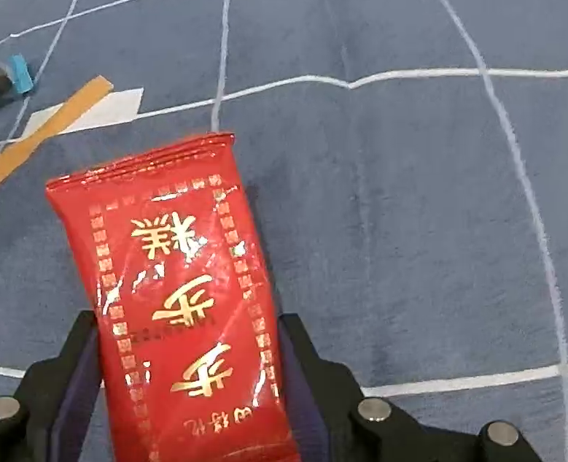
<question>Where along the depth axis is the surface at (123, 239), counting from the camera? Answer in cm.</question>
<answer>12.3</answer>
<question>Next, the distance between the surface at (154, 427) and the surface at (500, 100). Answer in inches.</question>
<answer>7.0</answer>
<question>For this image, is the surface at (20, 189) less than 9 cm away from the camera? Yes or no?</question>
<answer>no</answer>
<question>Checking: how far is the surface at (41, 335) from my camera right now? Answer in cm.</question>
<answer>14.8</answer>
